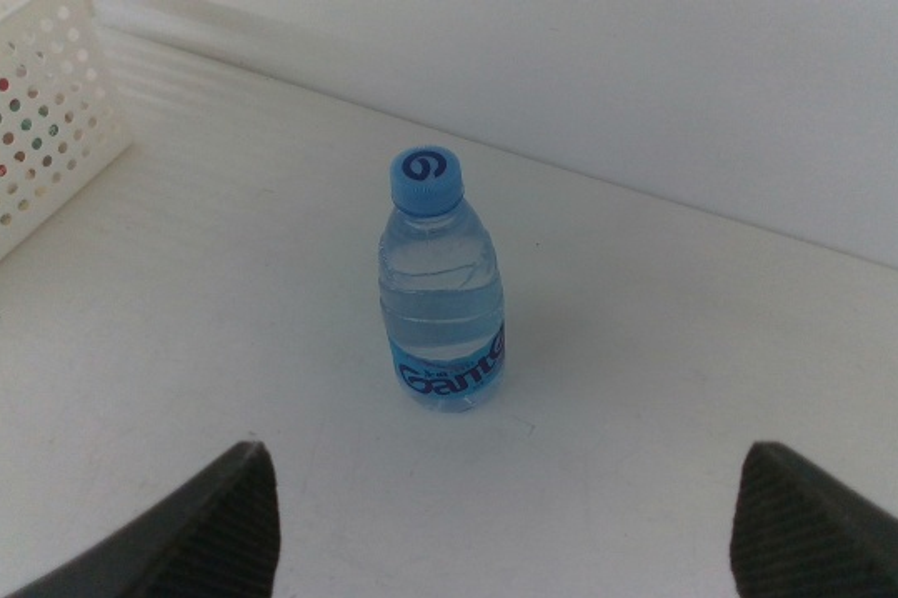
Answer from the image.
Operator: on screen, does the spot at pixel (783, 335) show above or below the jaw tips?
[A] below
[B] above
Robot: B
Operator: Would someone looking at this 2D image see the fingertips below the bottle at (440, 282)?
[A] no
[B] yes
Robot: B
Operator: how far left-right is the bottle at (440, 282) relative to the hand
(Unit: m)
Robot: Left: 0.019 metres
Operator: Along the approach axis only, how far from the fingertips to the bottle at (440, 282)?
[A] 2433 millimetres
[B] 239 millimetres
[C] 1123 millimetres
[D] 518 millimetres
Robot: B
